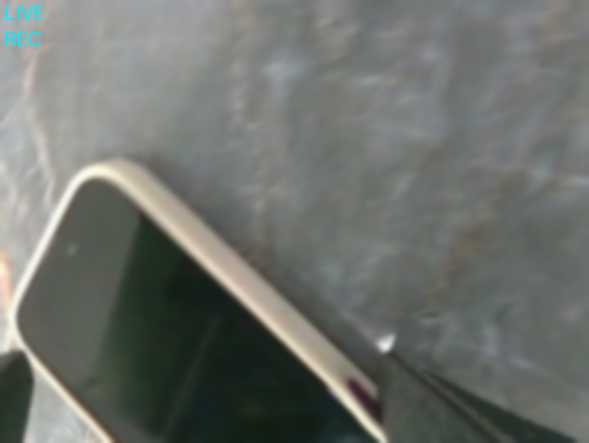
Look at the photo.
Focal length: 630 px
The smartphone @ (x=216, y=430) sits 168 millimeters from the camera.
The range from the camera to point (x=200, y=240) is 157 millimeters.
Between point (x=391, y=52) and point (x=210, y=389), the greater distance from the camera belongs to point (x=210, y=389).
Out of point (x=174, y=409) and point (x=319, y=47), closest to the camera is point (x=319, y=47).
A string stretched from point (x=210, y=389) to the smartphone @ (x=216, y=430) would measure 12 millimeters.
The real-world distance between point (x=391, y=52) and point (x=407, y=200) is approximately 31 millimeters.
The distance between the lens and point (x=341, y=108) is 145 millimeters.
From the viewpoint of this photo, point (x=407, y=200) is 144 millimeters away.
